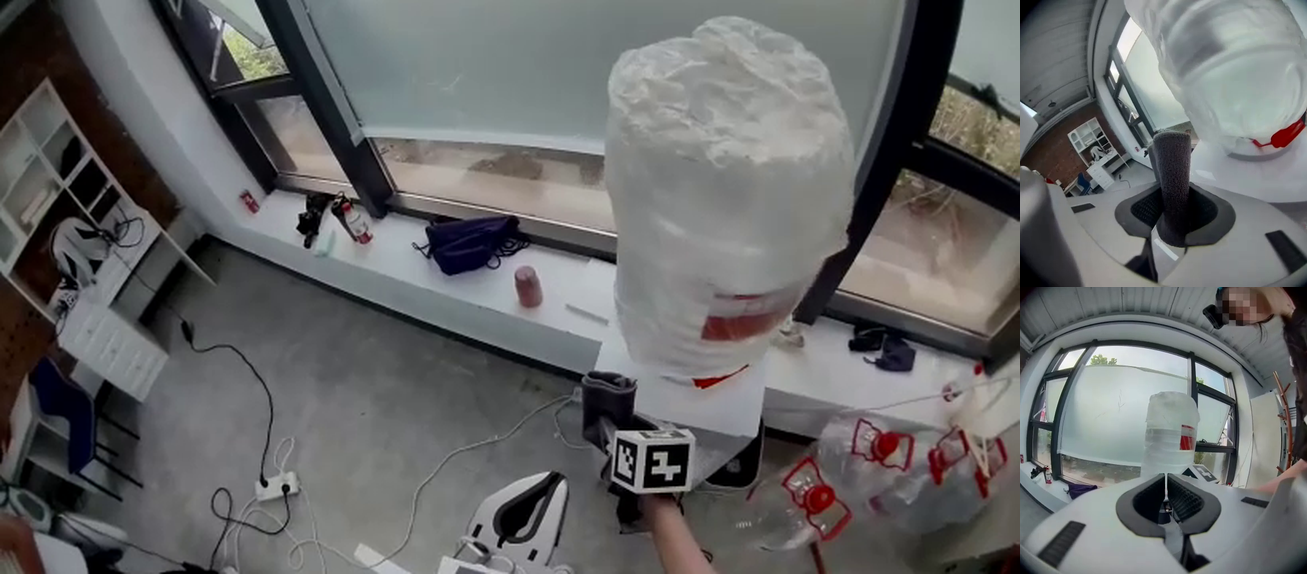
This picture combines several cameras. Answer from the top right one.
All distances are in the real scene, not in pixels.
From the spot at x=1201, y=172, how far is the spot at x=1128, y=68?
=> 165.0 centimeters
Where along the depth axis is the spot at x=1154, y=200, counting from the camera?
=> 7.8 centimeters
Which one is closer up, the spot at x=1243, y=169 or the spot at x=1245, y=197?
=> The spot at x=1245, y=197
Range to the spot at x=1145, y=104?
=> 126.3 centimeters
closer to camera: the spot at x=1128, y=68 or the spot at x=1201, y=172?
=> The spot at x=1201, y=172
